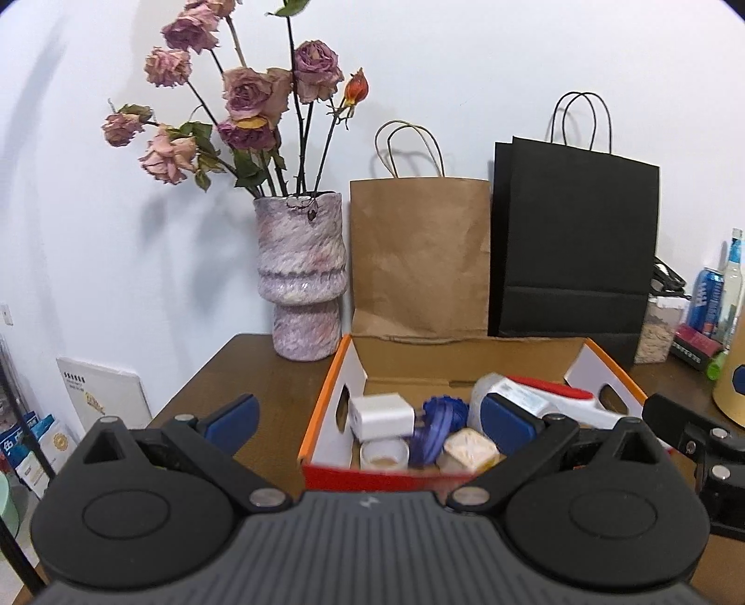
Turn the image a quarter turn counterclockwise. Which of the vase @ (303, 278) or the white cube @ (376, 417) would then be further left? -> The vase.
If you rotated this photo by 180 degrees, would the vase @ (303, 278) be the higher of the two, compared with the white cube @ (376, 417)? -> No.
